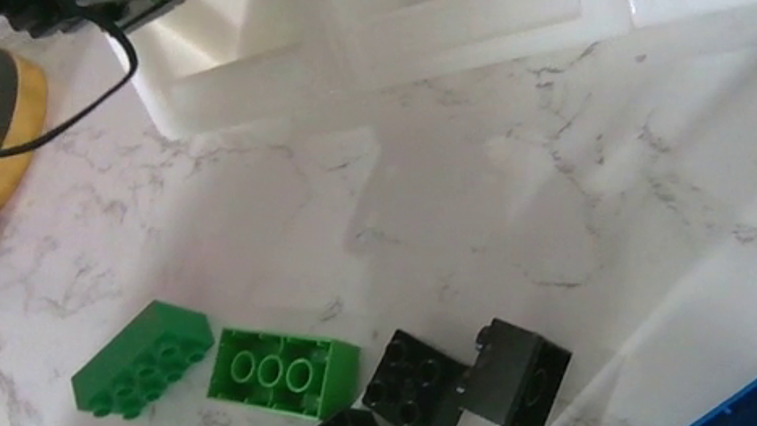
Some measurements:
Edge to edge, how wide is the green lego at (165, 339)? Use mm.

About 37 millimetres

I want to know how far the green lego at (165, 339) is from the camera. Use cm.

About 29 centimetres

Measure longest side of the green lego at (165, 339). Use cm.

About 7 centimetres

